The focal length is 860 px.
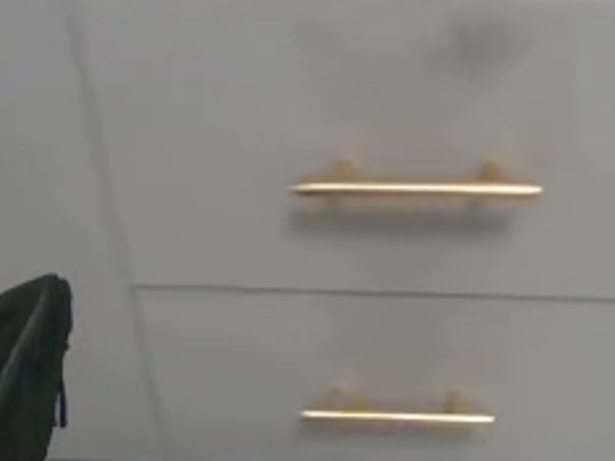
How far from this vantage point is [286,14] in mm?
517

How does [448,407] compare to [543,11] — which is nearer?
[543,11]

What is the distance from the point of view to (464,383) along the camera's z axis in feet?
2.34

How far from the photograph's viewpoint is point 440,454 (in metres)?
0.79

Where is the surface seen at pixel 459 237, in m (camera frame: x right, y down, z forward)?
(0.108, 0.005, 0.613)

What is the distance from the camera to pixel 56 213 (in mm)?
617

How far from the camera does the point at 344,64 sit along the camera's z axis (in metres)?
0.53

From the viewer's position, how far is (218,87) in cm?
54.9

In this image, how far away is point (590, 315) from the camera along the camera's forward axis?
658 mm

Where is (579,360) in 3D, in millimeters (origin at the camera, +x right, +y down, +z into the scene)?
(223, 106, 692)

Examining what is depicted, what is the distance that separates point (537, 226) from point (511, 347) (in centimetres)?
12.3

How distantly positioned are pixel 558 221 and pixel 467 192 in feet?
0.27

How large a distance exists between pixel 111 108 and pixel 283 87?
112 millimetres

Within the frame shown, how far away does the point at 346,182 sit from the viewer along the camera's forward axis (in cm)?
58.6

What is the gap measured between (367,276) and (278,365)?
4.81 inches

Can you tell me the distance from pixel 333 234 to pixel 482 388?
0.21 m

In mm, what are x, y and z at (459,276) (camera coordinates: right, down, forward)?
(113, 35, 637)

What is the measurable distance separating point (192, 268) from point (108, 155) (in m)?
0.11

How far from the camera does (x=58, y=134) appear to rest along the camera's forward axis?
578mm
